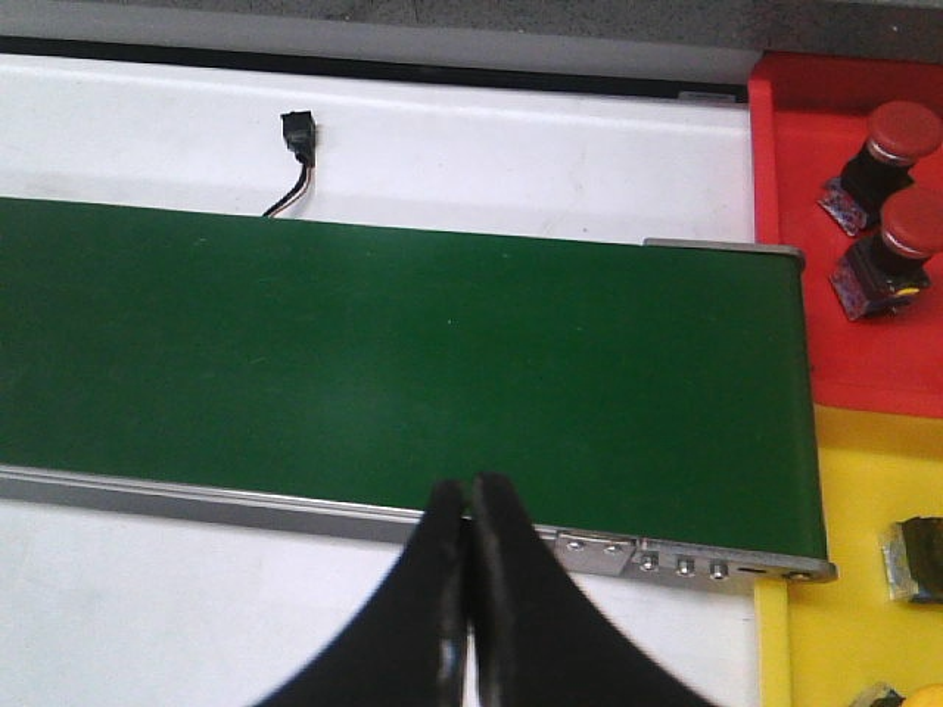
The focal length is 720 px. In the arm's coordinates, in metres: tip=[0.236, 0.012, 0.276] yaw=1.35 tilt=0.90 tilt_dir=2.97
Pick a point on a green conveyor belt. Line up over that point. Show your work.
Green conveyor belt: pixel (332, 361)
Spot straight below the gripper: (518, 676)
Offset right in the image: about -0.083 m
Offset up in the image: about 0.138 m
Image right, in the arm's axes = (cos(yaw), sin(yaw)) = (cos(1.35), sin(1.35)) = (0.219, 0.976)
Image up, in the arm's axes = (-sin(yaw), cos(yaw)) = (-0.976, 0.219)
Move = offset right * image right + offset up * image up = -0.083 * (0.219, 0.976) + 0.138 * (-0.976, 0.219) = (-0.153, -0.051) m
Goal = tip + move = (0.236, 0.012) + (-0.153, -0.051) = (0.083, -0.039) m
Length of the move = sqrt((-0.153)^2 + (-0.051)^2) = 0.161 m
Lined up before the move (within 0.02 m)? 0.161 >= 0.02, so no
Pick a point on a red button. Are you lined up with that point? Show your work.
Red button: pixel (905, 128)
Spot straight below the gripper: (518, 676)
Offset right in the image: about 0.216 m
Offset up in the image: about 0.257 m
Image right, in the arm's axes = (cos(yaw), sin(yaw)) = (cos(1.35), sin(1.35)) = (0.219, 0.976)
Image up, in the arm's axes = (-sin(yaw), cos(yaw)) = (-0.976, 0.219)
Move = offset right * image right + offset up * image up = 0.216 * (0.219, 0.976) + 0.257 * (-0.976, 0.219) = (-0.204, 0.267) m
Goal = tip + move = (0.236, 0.012) + (-0.204, 0.267) = (0.032, 0.279) m
Length of the move = sqrt((-0.204)^2 + 0.267^2) = 0.336 m
Lined up (within 0.02 m)? 0.336 >= 0.02, so no
